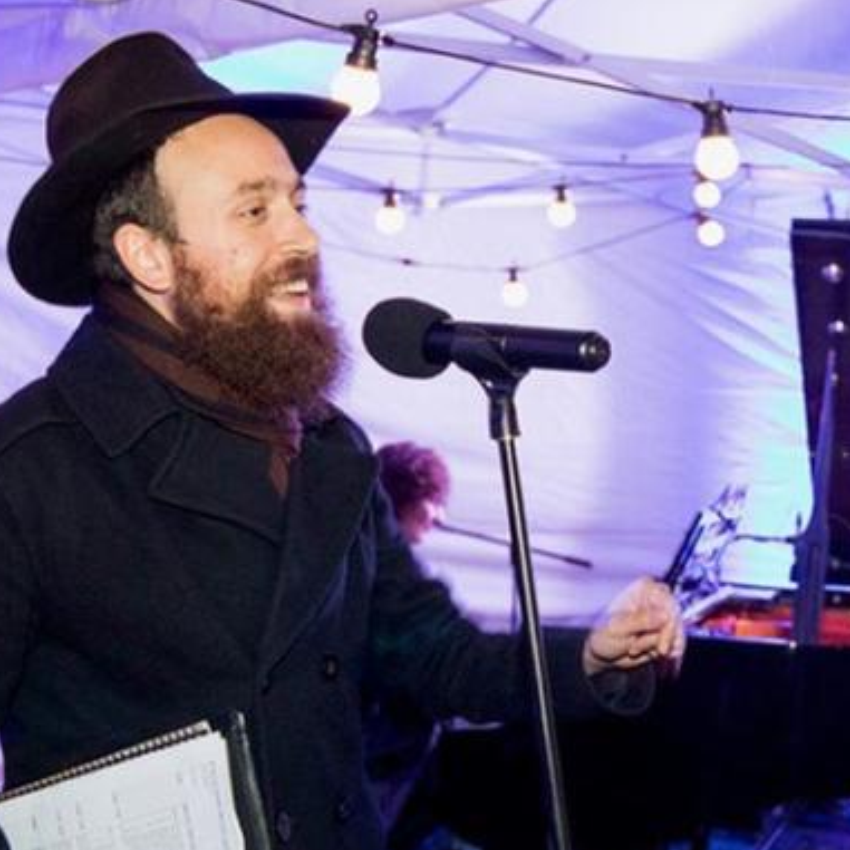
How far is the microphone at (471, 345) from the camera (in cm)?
183.2
